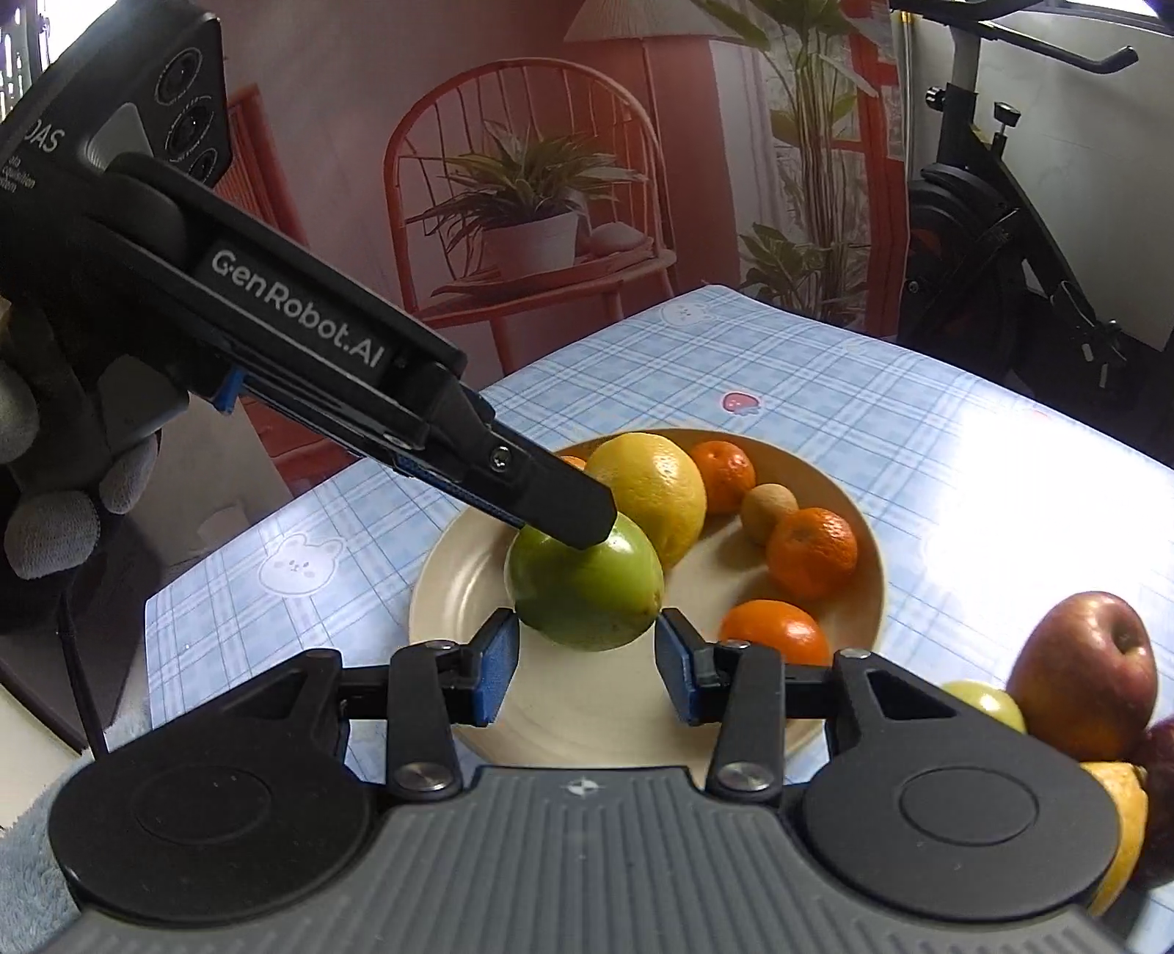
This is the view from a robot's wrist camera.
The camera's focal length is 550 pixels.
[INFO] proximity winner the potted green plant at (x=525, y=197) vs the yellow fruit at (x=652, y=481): The yellow fruit
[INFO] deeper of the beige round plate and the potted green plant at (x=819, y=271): The potted green plant
